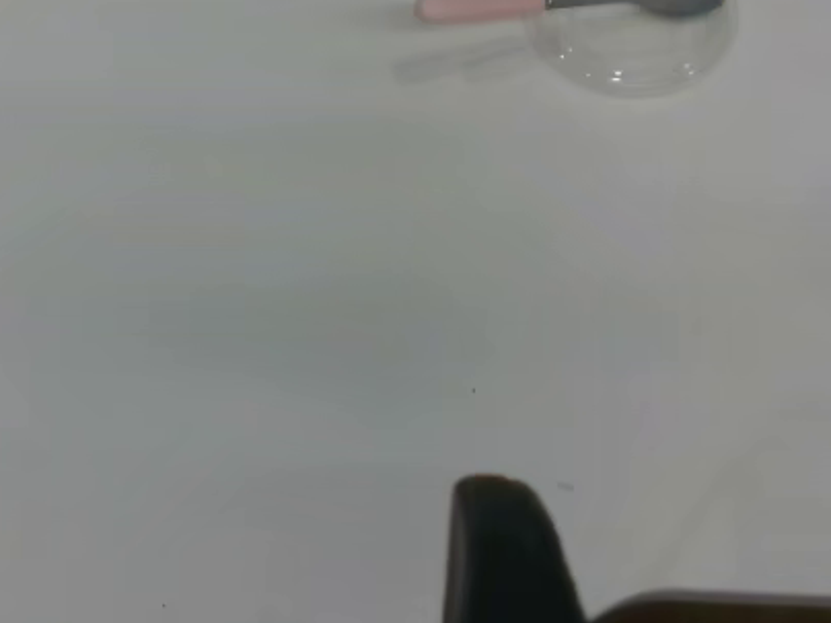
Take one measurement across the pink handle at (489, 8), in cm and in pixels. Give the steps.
Actual span ≈ 5.5 cm
Opposite edges: (416, 8), (544, 8)
Apparent span = 544 − 416 = 128 px
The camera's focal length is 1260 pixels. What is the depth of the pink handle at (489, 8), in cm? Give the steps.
Depth = focal length × actual span / apparent span = 1260 × 5.5 / 128 = 54.1 cm
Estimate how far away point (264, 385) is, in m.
0.487
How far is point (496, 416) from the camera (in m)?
0.478
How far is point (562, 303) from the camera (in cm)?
49.7
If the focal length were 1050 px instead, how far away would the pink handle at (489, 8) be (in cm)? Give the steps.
Depth = focal length × actual span / apparent span = 1050 × 5.5 / 128 = 45.1 cm
